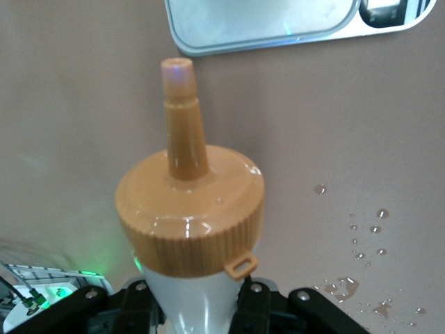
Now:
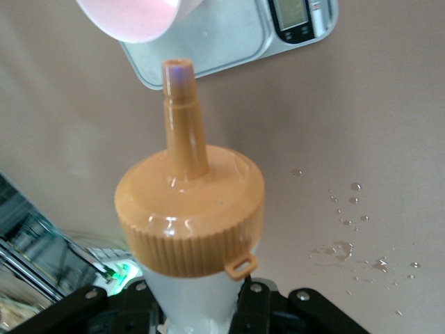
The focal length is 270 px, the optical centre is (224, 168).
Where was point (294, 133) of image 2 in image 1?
[332, 142]
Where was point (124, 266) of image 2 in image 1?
[58, 291]
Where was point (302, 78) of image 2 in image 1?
[361, 78]
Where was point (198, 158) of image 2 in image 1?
moved
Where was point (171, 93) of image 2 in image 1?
moved
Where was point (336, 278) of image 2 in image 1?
hidden
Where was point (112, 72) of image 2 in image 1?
[123, 30]
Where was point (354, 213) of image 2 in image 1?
[371, 245]
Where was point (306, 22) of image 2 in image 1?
[397, 5]
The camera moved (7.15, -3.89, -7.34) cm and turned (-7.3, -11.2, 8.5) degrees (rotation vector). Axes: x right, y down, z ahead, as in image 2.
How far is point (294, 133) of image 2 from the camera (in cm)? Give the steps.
Match in image 1: (332, 142)
Lens distortion: small
Corrected for the turn = (332, 142) rotated by (7.3, 11.2, -8.5) degrees = (394, 80)
Parallax in x = 394 - 294 = 100 px
Pixels from centre = 394 - 224 = 170 px
Depth = (focal length · move right - pixels from centre · move ahead) / parallax = (270 · 7.15 - 170 · (-7.34)) / 100 = (1930.5 - (-1247.8)) / 100 = 3178.3 / 100 = 31.8 cm
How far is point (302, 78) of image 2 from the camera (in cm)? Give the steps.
Match in image 1: (361, 78)
Lens distortion: small
Corrected for the turn = (361, 78) rotated by (7.3, 11.2, -8.5) degrees = (426, -5)
Parallax in x = 426 - 302 = 124 px
Pixels from centre = 426 - 224 = 202 px
Depth = (focal length · move right - pixels from centre · move ahead) / parallax = (270 · 7.15 - 202 · (-7.34)) / 124 = (1930.5 - (-1482.68)) / 124 = 3413.18 / 124 = 27.5 cm
